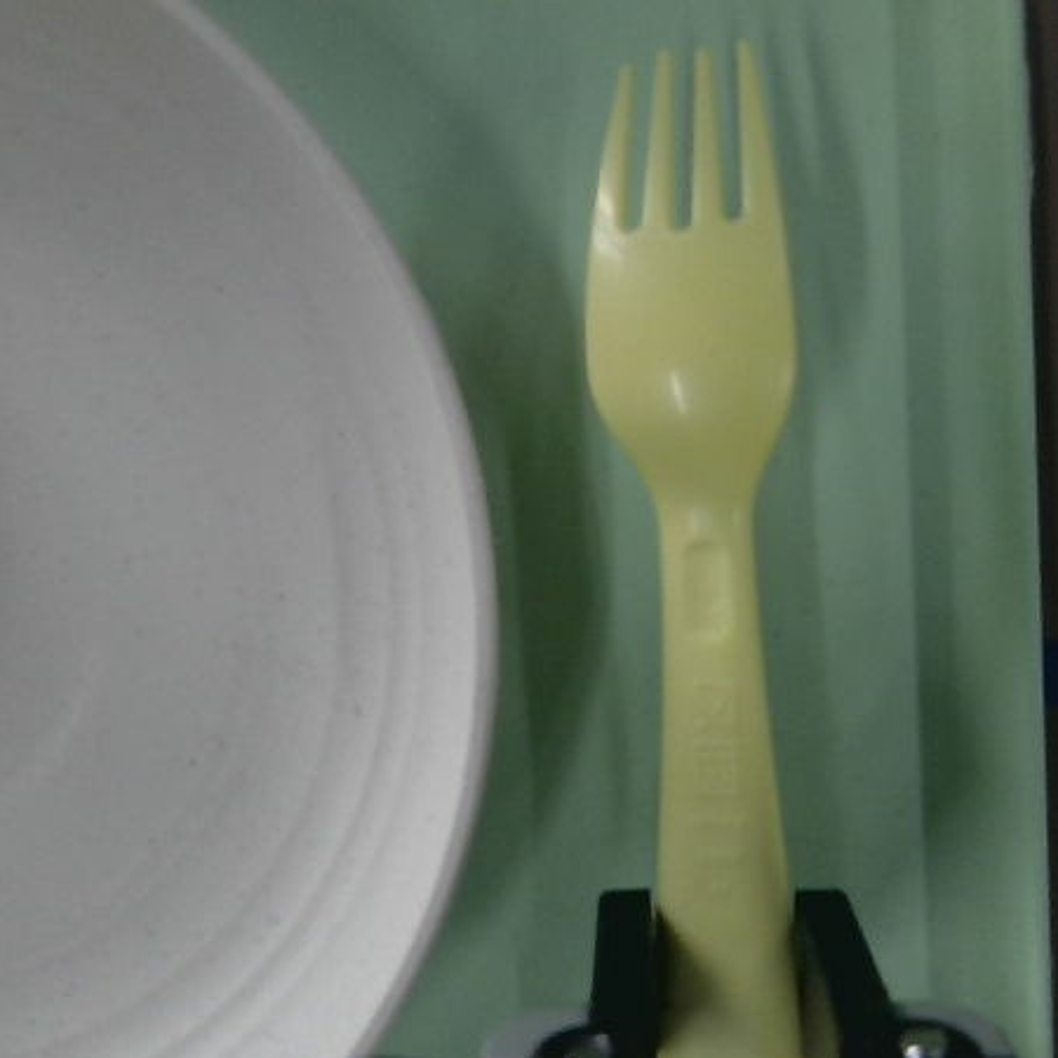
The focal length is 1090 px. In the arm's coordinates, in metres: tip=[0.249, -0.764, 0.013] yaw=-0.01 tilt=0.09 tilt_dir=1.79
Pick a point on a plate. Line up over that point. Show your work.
Plate: at (191, 624)
Where the gripper would land: (723, 960)
Gap right in the image ≈ -0.078 m
Gap up in the image ≈ 0.051 m
Image right, in the arm's axes = (cos(yaw), sin(yaw)) = (cos(-0.01), sin(-0.01)) = (1.000, -0.010)
Image up, in the arm's axes = (-sin(yaw), cos(yaw)) = (0.010, 1.000)
Move = gap right × image right + gap up × image up = -0.078 × (1.000, -0.010) + 0.051 × (0.010, 1.000) = (-0.077, 0.052) m
New position = tip + move = (0.249, -0.764) + (-0.077, 0.052) = (0.172, -0.712) m
Distance to move = √((-0.077)² + 0.052²) = 0.093 m
Lined up before the move (within 0.02 m)? 0.093 ≥ 0.02, so no
